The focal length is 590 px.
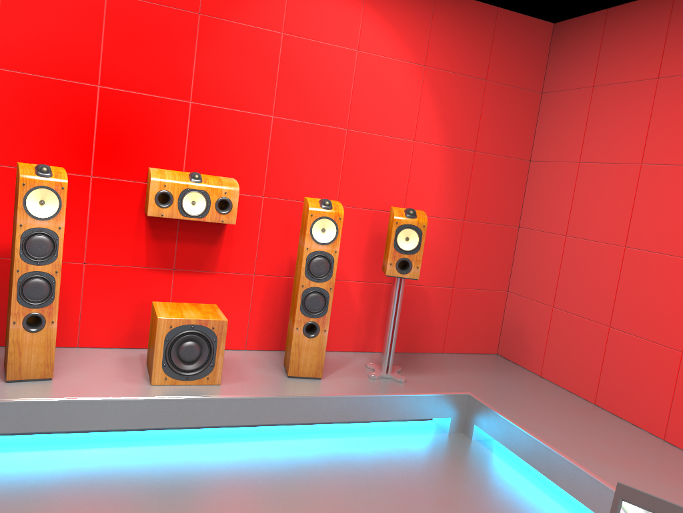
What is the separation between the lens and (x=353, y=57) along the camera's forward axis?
3.79 metres

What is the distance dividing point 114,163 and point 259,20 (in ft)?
3.95

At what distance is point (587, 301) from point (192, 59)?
2866 millimetres

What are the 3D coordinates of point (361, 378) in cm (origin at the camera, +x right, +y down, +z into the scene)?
(12, 74, 360)

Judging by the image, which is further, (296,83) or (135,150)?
(296,83)

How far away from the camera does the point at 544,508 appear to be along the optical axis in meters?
2.84

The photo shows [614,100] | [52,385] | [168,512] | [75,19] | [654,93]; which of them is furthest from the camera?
[614,100]

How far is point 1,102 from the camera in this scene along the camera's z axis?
3.11 metres

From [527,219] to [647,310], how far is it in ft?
4.00

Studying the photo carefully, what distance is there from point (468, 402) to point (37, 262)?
250cm

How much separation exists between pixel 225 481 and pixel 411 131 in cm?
251

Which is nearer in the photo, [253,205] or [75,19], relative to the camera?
[75,19]

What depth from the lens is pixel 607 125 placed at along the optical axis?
3.78 meters

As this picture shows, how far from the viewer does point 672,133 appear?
11.0 feet

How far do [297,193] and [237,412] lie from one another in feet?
4.73

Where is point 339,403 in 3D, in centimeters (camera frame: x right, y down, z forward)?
(-1, 81, 326)

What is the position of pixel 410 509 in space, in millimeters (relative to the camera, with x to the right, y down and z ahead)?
(311, 1139, 2662)

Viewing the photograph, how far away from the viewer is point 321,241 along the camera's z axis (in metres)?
3.35

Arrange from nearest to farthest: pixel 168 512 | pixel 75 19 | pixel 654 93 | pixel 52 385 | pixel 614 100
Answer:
1. pixel 168 512
2. pixel 52 385
3. pixel 75 19
4. pixel 654 93
5. pixel 614 100

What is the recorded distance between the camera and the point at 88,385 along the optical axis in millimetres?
2930

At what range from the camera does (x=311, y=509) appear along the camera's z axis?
256 centimetres

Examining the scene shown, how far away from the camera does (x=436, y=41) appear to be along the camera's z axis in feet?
13.1
